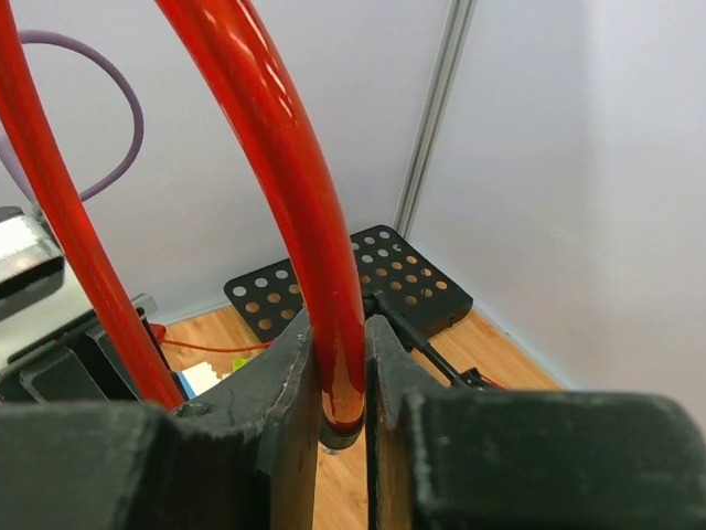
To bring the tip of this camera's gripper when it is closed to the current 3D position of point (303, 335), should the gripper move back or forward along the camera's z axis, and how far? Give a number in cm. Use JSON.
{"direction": "back", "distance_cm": 3.3}

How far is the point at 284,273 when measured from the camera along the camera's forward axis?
0.876 metres

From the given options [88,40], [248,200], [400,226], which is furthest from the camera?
[400,226]

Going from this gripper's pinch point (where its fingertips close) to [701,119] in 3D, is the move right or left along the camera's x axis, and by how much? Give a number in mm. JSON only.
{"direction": "right", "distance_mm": 449}

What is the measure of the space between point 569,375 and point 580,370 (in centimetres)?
2.6

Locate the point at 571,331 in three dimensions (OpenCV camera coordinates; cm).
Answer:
(38.5, 11.7, 82.0)

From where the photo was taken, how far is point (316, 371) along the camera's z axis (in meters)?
0.117

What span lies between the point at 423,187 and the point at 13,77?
943 millimetres

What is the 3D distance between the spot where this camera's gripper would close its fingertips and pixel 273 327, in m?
0.647

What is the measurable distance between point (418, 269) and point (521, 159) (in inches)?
11.24

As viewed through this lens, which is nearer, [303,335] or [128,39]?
[303,335]

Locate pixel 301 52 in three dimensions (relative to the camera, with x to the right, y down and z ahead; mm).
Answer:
(-78, -325, 722)

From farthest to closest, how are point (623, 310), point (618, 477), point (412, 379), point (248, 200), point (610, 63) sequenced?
point (248, 200) > point (623, 310) > point (610, 63) > point (412, 379) > point (618, 477)

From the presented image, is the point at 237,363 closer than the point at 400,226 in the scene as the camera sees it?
Yes

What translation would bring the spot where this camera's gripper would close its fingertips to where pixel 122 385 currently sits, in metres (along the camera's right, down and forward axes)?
(-0.106, 0.040, 0.077)

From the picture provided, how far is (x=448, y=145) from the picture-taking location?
3.109 ft

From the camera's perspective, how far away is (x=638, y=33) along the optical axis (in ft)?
2.048

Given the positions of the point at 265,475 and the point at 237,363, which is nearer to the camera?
the point at 265,475

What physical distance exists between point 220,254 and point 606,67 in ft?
2.267

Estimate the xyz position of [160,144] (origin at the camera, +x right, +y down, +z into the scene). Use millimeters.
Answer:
(-277, -174, 685)

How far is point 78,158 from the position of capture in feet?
2.084

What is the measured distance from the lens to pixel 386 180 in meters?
1.005

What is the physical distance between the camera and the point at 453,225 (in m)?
0.990

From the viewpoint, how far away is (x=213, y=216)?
0.812 m

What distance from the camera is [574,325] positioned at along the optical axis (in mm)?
815

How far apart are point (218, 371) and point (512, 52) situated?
0.708m

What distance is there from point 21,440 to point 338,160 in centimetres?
88.5
